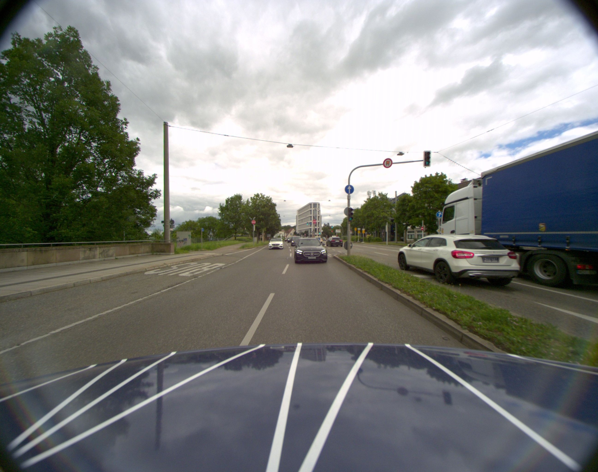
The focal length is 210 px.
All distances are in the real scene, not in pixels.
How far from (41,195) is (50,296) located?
347 inches

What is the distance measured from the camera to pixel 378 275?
7.76m

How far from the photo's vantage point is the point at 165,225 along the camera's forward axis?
1734 cm

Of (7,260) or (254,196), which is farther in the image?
(254,196)

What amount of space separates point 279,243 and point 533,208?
21849 mm

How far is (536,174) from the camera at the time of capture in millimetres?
6407

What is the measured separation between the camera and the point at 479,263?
502 centimetres

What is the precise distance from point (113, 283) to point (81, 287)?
0.98m

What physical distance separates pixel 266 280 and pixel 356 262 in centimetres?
482

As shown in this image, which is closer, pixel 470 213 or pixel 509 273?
pixel 509 273

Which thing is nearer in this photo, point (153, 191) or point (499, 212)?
point (499, 212)

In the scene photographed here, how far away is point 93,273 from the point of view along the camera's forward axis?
880 centimetres

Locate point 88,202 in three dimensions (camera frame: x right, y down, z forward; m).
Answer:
(-13.94, -2.34, 13.82)

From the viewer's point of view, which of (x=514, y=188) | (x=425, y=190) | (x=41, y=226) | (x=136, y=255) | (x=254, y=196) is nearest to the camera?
(x=514, y=188)

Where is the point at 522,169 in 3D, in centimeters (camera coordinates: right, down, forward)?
(726, -226, 687)

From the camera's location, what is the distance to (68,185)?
11272 mm

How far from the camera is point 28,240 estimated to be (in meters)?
12.7

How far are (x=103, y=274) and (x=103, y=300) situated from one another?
3847 millimetres

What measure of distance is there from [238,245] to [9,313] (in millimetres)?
31016

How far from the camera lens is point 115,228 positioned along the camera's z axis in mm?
16549

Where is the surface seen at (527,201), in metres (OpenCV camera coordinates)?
(7.16, -1.16, 6.60)

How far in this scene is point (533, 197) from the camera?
21.1 ft

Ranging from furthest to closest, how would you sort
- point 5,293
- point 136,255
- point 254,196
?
point 254,196 > point 136,255 > point 5,293
